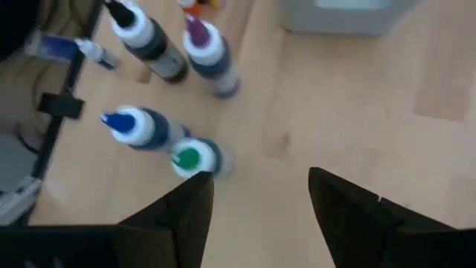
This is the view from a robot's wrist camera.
* **the purple-tipped bottle at [207, 48] depth along approach from the fingertips:** 3 inches
* **the blue-tipped bottle at [143, 129] depth along approach from the fingertips:** 3 inches
* **the black-tipped bottle at [136, 28] depth along approach from the fingertips:** 4 inches
* **Up or down in image to aim the fingers at the purple-tipped bottle at [207, 48]:** up
* **the purple-tipped bottle at [207, 48] horizontal side vs hand:** left
